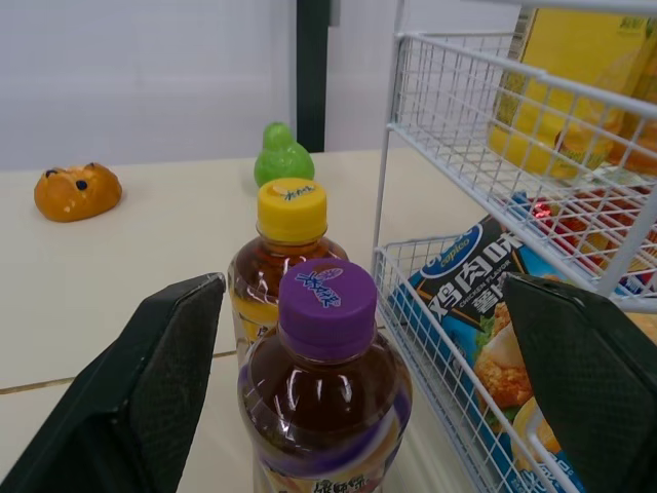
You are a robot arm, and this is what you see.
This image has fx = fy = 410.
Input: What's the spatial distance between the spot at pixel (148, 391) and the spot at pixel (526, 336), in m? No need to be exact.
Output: 0.08
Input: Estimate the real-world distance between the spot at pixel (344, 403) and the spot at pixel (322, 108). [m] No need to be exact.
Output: 0.68
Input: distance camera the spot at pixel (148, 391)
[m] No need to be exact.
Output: 0.06
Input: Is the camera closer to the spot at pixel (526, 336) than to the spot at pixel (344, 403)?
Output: Yes.
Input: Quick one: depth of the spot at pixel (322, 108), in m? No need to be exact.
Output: 0.74
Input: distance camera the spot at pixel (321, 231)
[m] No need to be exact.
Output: 0.18
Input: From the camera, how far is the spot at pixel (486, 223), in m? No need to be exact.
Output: 0.27
